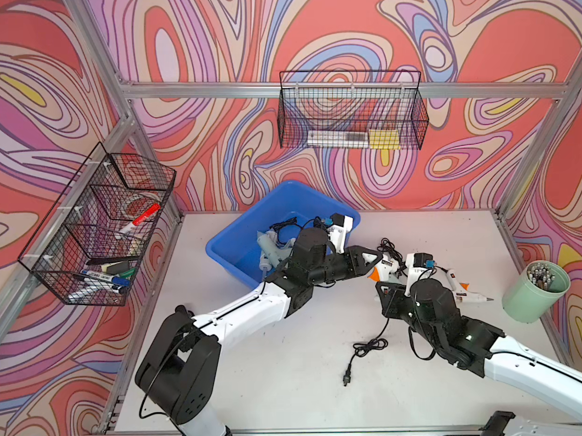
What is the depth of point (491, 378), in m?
0.536
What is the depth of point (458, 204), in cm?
126.7
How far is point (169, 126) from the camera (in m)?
1.006
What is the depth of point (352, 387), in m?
0.855
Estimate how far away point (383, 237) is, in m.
1.127
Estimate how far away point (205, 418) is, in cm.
56.2
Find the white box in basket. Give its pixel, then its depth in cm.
(346, 138), 84.8 cm
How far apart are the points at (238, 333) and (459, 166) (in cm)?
94.1
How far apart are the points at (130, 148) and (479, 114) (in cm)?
102.1
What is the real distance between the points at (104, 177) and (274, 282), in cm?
52.2
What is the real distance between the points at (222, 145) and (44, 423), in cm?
80.4
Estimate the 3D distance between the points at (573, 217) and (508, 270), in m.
0.256
